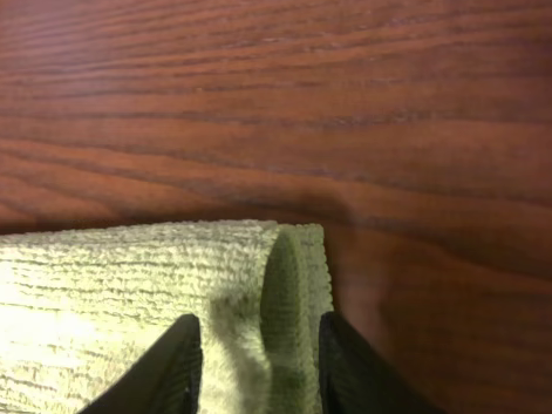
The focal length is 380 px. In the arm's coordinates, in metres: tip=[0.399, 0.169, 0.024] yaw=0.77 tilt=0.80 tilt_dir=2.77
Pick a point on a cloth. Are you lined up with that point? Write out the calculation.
Cloth: pixel (27, 314)
Going straight down, the gripper lands at: (266, 341)
Error right in the image ~ -0.096 m
Error up in the image ~ 0.006 m
Image right, in the arm's axes = (cos(yaw), sin(yaw)) = (cos(0.77), sin(0.77)) = (0.718, 0.696)
Image up, in the arm's axes = (-sin(yaw), cos(yaw)) = (-0.696, 0.718)
Move = error right * image right + error up * image up = -0.096 * (0.718, 0.696) + 0.006 * (-0.696, 0.718) = (-0.073, -0.063) m
Target = tip + move = (0.399, 0.169) + (-0.073, -0.063) = (0.326, 0.106) m
Distance to move = sqrt((-0.073)**2 + (-0.063)**2) = 0.096 m
Lined up (within 0.02 m)? 0.096 >= 0.02, so no
